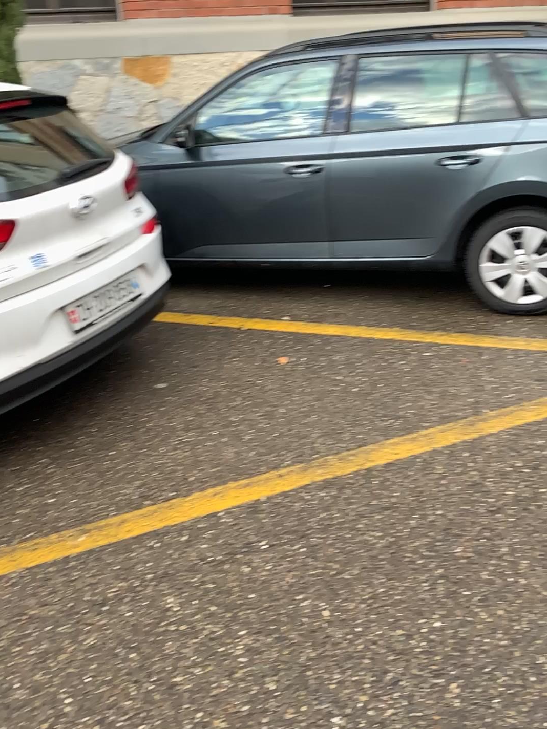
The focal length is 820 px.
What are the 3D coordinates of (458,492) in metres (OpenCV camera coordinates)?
(0.64, 0.44, 2.85)

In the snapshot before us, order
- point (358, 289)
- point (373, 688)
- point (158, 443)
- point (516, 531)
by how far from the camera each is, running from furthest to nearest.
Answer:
point (358, 289), point (158, 443), point (516, 531), point (373, 688)

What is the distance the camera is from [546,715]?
1.96m

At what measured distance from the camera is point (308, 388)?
3.70 m

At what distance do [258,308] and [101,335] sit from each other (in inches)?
56.5

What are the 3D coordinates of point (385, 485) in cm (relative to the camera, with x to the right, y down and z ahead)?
(40, 43, 293)

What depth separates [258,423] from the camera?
3.43 meters

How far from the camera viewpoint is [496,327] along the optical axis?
4.19 m

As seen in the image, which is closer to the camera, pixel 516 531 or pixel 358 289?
pixel 516 531

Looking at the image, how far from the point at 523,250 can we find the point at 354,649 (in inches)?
105

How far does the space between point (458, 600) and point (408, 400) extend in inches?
50.7

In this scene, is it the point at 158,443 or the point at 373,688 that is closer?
the point at 373,688

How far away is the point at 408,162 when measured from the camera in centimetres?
431

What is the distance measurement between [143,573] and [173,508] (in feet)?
1.17

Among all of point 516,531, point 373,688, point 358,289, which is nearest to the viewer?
point 373,688

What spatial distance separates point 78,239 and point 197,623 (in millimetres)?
1634

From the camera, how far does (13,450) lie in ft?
11.0

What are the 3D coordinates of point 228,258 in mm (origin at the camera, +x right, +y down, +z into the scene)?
(-271, -632, 4838)

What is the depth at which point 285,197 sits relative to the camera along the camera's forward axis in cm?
450

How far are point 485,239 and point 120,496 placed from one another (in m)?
2.41

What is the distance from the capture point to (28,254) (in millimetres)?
3062

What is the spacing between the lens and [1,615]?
241 cm
